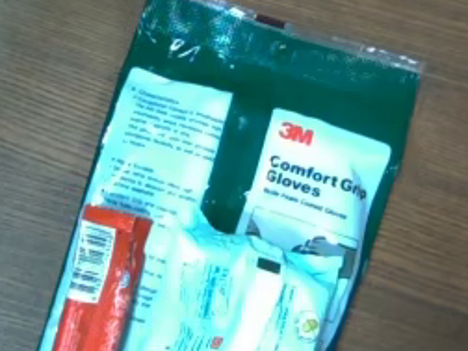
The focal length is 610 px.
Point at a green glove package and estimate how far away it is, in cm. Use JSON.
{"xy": [249, 153], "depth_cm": 29.2}
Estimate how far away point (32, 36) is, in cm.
30.3
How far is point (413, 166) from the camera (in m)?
0.30
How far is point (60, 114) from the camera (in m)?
0.30
